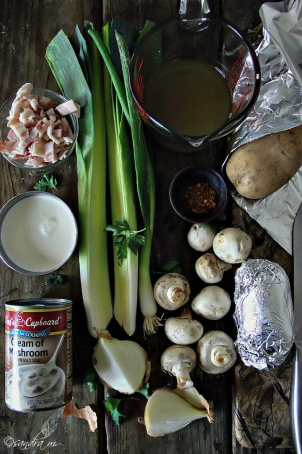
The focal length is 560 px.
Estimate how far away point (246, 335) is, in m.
0.54
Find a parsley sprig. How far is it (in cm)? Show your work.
Pixel: (125, 239)
Edges: (117, 221), (135, 255)
Size in pixels = sqrt((135 - 117)^2 + (255 - 221)^2) = 38 px
True size: about 3.8 cm
Depth = focal length * true size / size in pixels = 560 * 3.8 / 38 = 56.0 cm
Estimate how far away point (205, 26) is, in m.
0.53
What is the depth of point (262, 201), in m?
0.56
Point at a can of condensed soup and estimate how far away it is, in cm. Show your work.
Pixel: (38, 354)
Edges: (36, 411), (41, 298)
Size in pixels = sqrt((41 - 36)^2 + (411 - 298)^2) = 113 px
True size: about 10.2 cm
Depth = focal length * true size / size in pixels = 560 * 10.2 / 113 = 50.5 cm
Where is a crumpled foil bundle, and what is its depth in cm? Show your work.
Pixel: (263, 313)
Edges: (260, 258), (265, 369)
Size in pixels = sqrt((265 - 260)^2 + (369 - 258)^2) = 111 px
True size: about 10.6 cm
Depth = focal length * true size / size in pixels = 560 * 10.6 / 111 = 53.5 cm
